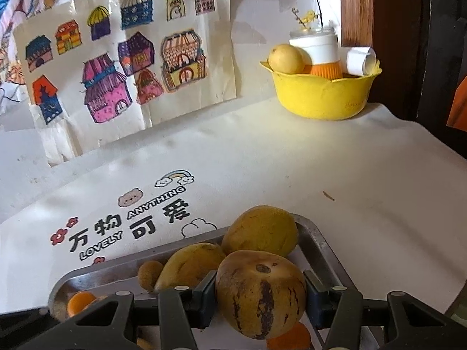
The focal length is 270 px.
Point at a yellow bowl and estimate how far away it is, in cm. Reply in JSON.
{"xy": [306, 95], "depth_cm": 39.8}
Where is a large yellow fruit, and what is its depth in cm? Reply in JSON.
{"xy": [260, 290], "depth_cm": 11.0}
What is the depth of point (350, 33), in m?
0.44
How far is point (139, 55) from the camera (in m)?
0.35
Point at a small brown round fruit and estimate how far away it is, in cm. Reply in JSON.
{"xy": [148, 272], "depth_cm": 23.6}
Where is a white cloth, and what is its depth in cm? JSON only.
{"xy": [408, 217], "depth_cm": 28.3}
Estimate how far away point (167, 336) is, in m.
0.06
